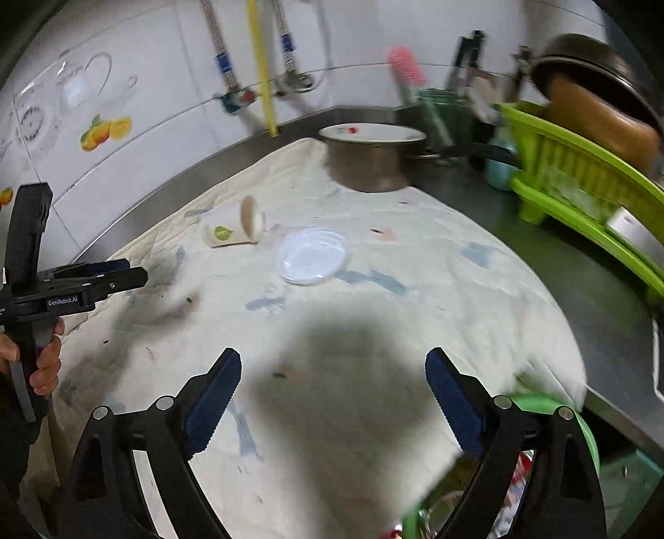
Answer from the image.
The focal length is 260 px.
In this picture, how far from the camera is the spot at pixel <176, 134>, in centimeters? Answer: I'd say 33.6 cm.
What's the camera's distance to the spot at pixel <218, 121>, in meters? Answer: Around 0.379 m.
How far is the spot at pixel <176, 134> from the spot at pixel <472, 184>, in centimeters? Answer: Best guess: 56.1 cm.
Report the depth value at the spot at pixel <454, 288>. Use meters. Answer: It's about 0.253 m away.
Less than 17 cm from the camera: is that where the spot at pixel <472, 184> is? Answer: no
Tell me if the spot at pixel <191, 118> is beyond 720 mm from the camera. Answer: no
